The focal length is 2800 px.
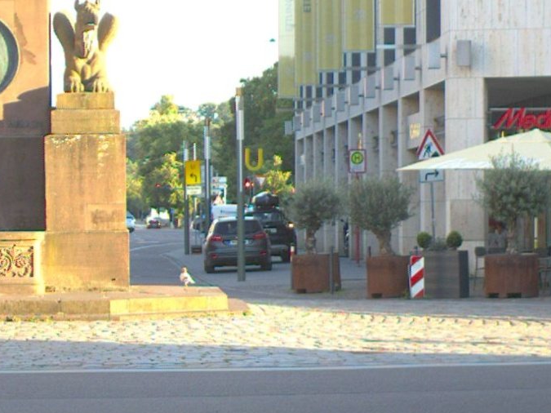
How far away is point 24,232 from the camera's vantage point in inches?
1260

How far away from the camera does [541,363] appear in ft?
81.4

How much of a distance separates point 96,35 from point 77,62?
45cm

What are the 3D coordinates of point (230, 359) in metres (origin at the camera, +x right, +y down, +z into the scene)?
(-0.40, 1.35, 24.73)

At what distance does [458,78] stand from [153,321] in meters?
33.3

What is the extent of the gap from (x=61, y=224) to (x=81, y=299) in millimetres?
2341

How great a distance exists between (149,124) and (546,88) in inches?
1368

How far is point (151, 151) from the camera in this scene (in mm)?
32553

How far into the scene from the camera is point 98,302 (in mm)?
30817

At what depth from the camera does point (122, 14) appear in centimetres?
3337

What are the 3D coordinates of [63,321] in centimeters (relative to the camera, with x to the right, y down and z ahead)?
(-229, 124, 3014)

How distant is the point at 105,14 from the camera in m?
33.4

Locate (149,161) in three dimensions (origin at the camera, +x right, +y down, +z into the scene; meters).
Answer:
(-1.47, -0.53, 32.56)

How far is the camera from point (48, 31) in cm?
3306

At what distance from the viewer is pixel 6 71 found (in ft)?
108

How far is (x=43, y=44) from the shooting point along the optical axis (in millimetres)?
32988
